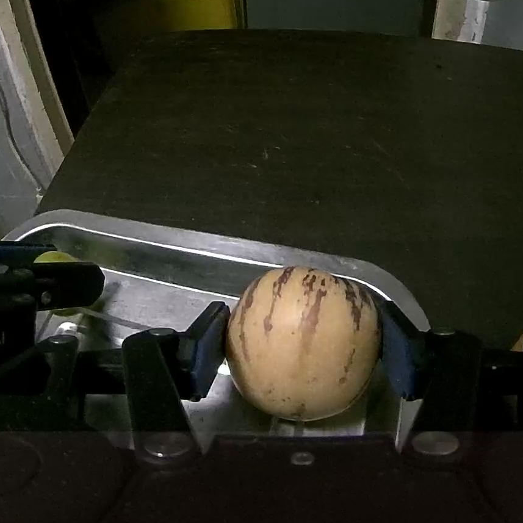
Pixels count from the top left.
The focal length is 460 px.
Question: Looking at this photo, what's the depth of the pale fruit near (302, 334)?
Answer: 0.117 m

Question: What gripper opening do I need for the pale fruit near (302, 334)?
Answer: 0.044 m

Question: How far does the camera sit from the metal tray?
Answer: 0.195 m

